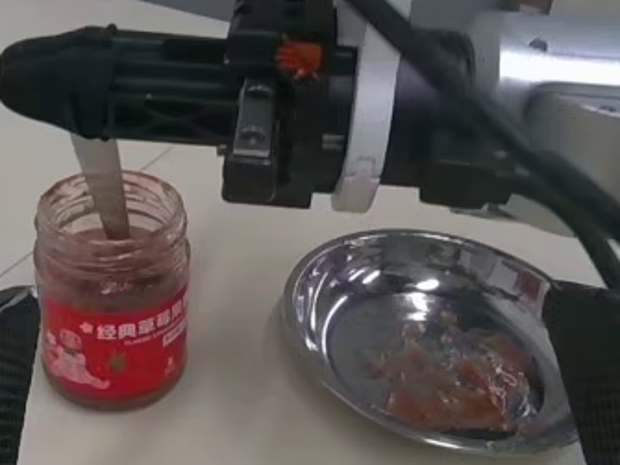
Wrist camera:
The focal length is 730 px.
Depth reading at the point at 158,417?
(A) 46.9 cm
(B) 27.3 cm
(B)
What's the distance from my viewpoint to the point at 491,430?
(A) 62.1 cm
(B) 28.5 cm
(B)
For this image, is the point at 495,419 less than 10 cm away from the camera?
(A) No
(B) Yes
(A)
Which has more distance from the camera: the point at 406,152 or the point at 430,388?
(A) the point at 430,388
(B) the point at 406,152
(A)
Are the camera and the point at 176,377 separated by more than 60 cm?
(A) Yes
(B) No
(B)
depth of the point at 254,87
(A) 41.7 cm
(B) 19.3 cm
(C) 9.0 cm
(D) 90.0 cm
(B)
Estimate, in the real 3D scene, the distance from the point at 430,388 to the point at 176,377.
(A) 10.4 cm
(B) 17.4 cm
(C) 6.2 cm
(A)
How long would a straight line from the point at 495,419 to the point at 254,87 be?
(A) 17.2 cm
(B) 30.7 cm
(C) 9.6 cm
(A)
